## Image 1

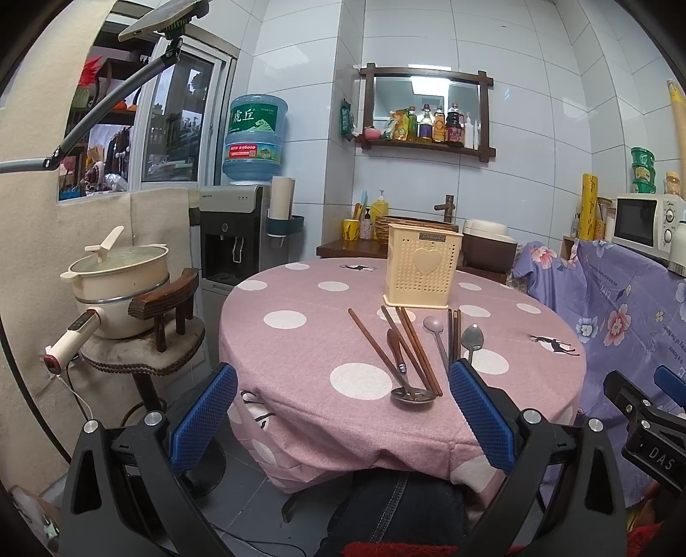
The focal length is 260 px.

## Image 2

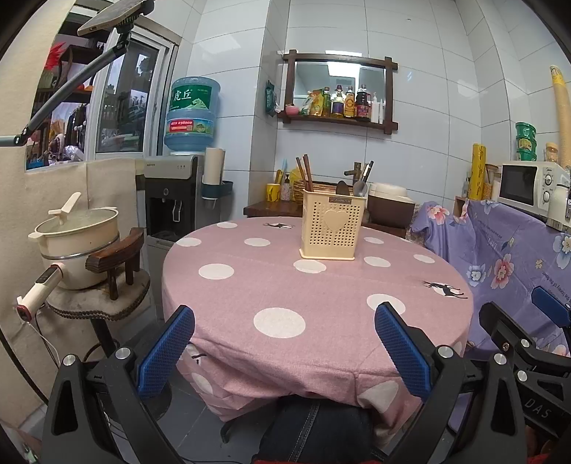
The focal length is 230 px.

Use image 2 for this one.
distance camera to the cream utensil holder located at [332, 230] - 50.2 cm
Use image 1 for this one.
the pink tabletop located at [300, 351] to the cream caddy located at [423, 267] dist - 28.2 cm
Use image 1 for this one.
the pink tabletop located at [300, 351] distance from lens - 33.3 cm
